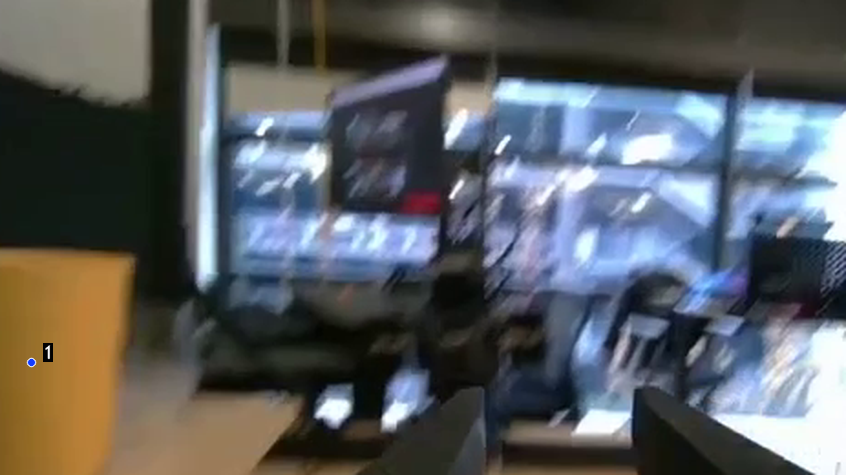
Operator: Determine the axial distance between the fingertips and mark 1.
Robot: 16.9cm.
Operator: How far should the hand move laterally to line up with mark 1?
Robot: 24.8cm to the left.
